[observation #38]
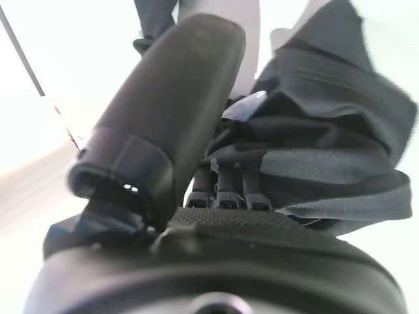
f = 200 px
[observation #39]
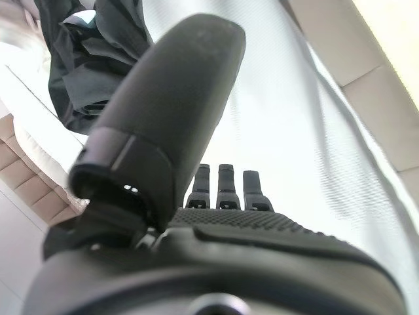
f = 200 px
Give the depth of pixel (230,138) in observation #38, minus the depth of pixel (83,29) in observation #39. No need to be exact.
-13 centimetres

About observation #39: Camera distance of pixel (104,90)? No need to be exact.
33 centimetres

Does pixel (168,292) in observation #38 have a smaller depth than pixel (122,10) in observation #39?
yes

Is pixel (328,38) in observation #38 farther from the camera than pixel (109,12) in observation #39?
no

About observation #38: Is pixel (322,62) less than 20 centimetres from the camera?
yes

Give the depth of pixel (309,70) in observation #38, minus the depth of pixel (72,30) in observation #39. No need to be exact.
-16 centimetres

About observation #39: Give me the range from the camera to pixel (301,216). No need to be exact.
45 centimetres

